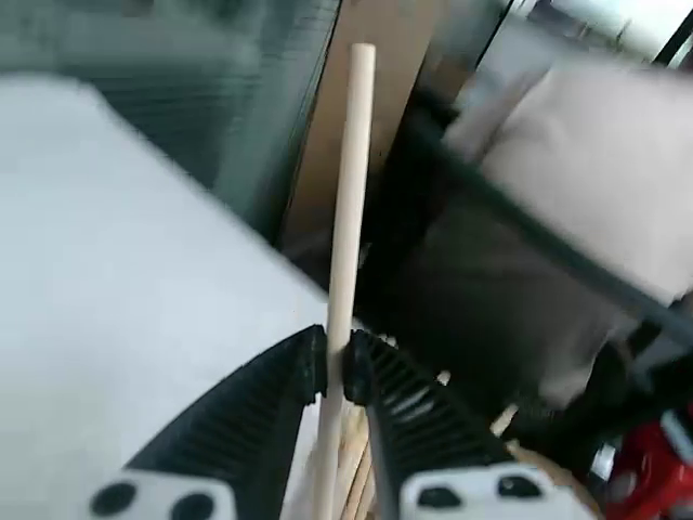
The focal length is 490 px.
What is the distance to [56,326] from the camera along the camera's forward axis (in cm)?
38.2

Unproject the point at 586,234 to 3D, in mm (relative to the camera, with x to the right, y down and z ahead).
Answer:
(300, -34, 639)

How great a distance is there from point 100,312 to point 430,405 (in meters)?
0.38

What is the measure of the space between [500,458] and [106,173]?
546 mm

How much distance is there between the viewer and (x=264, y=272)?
516mm

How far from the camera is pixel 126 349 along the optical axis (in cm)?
39.2

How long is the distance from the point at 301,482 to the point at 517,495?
328 mm

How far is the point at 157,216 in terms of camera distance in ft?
1.68

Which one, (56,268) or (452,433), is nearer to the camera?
(452,433)

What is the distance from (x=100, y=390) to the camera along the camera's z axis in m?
0.36

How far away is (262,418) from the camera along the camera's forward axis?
3.78 inches

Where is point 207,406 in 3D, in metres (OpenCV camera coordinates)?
(-0.030, 0.029, 0.099)

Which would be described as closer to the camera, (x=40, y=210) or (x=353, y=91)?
(x=353, y=91)

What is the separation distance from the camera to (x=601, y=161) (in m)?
0.62

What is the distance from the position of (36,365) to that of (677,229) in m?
0.68

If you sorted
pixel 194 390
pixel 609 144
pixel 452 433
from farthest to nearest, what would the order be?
pixel 609 144 > pixel 194 390 > pixel 452 433

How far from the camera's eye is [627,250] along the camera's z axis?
2.044ft

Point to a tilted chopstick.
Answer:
(353, 161)
